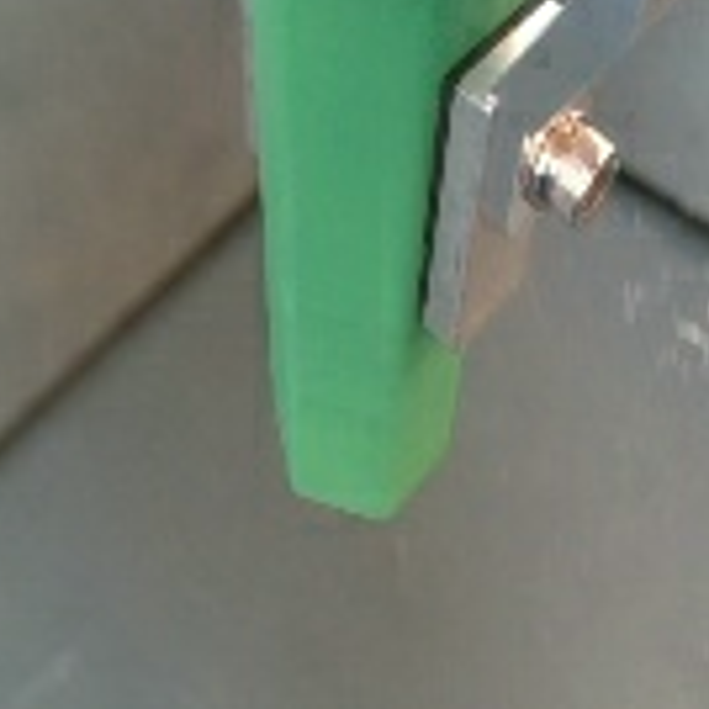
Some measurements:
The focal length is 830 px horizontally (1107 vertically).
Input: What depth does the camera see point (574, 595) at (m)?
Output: 0.276m
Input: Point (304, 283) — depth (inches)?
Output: 6.3in
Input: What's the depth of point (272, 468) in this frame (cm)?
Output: 30.1cm
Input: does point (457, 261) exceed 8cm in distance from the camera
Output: yes
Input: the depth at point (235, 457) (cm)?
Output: 30.4cm
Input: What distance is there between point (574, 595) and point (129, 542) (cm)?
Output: 15.2cm
